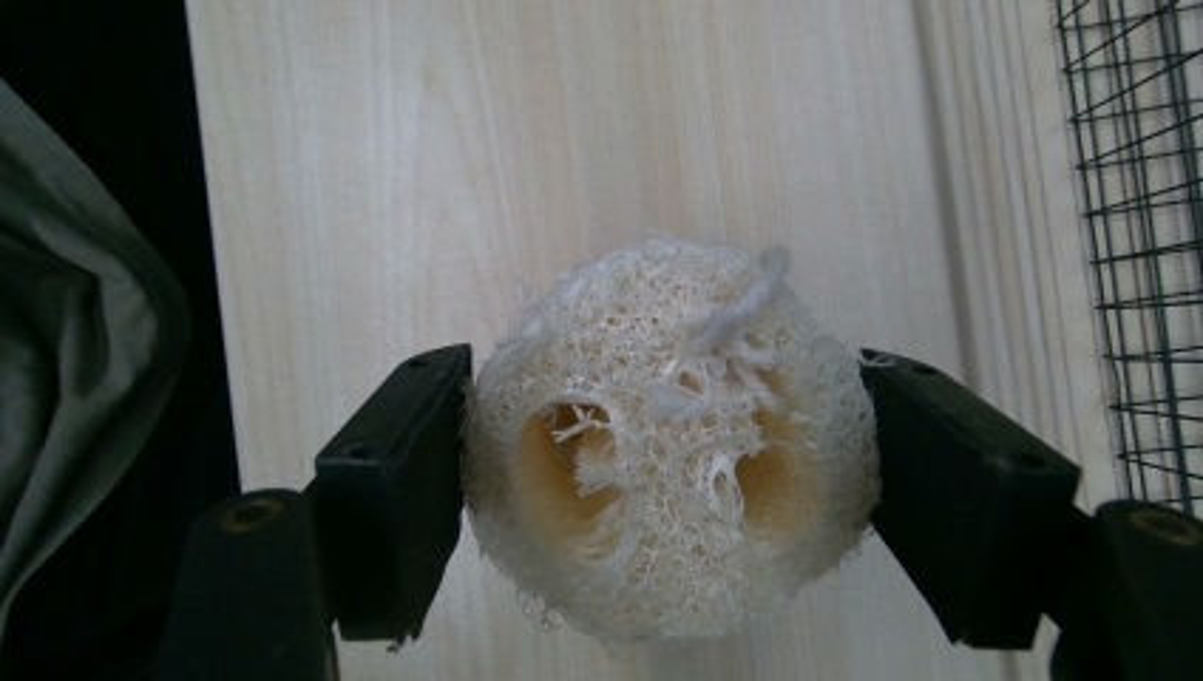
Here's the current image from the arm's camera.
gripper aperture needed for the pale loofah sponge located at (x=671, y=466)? 51 millimetres
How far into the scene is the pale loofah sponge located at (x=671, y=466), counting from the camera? 75 millimetres
